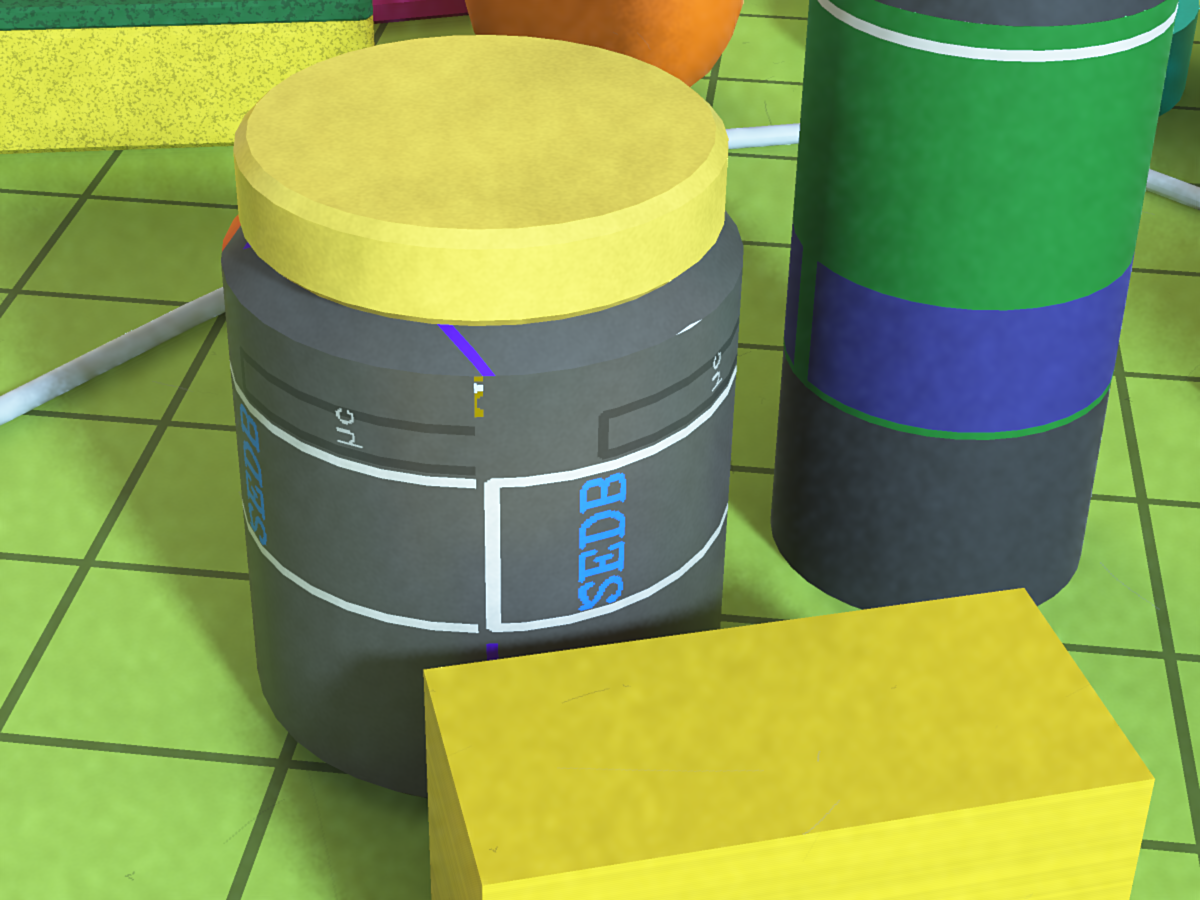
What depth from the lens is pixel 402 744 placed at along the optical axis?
330 millimetres

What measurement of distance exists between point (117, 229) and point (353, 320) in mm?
233

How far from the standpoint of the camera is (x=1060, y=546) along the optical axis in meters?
0.386

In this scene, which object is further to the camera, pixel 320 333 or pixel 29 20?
pixel 29 20

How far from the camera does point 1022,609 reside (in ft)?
1.025

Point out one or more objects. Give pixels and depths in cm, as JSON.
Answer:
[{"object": "jar", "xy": [474, 372], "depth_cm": 29.1}]

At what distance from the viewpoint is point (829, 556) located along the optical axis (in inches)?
15.24

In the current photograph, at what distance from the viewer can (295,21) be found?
0.534 metres

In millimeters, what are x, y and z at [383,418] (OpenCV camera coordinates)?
(-31, -4, 297)

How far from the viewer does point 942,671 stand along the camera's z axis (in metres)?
0.300

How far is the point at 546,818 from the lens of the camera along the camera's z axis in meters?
0.273

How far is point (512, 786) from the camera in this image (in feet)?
0.911

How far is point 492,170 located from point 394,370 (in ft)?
0.107

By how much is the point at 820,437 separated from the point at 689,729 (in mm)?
102

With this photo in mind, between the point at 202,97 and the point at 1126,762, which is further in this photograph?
the point at 202,97

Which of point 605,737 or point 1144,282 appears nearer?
point 605,737

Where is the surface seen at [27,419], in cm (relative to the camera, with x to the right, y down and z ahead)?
(-11.9, -0.6, 43.8)

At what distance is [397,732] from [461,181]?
8.9 centimetres
